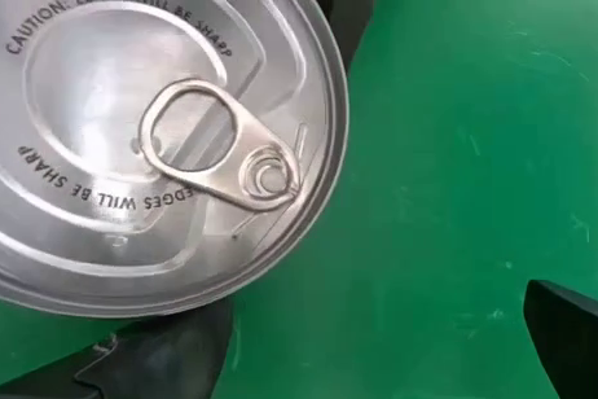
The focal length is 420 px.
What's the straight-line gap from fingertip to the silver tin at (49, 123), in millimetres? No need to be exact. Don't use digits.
eighty-three millimetres
